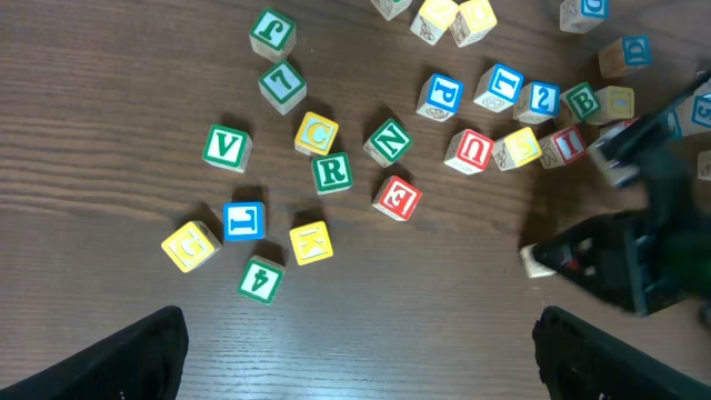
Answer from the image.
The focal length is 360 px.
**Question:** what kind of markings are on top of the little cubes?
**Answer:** letters and numbers

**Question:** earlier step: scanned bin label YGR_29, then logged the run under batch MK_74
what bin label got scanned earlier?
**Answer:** the bin label scanned earlier was YGR_29.

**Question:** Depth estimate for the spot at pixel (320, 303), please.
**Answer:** It's roughly 32.7 centimeters from the lens.

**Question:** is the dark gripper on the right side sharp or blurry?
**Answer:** it looks blurry, while the blocks on the left are fairly clear.

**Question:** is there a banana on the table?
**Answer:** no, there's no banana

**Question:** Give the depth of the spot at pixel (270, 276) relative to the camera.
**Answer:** The camera is 29.2 centimeters from the spot at pixel (270, 276).

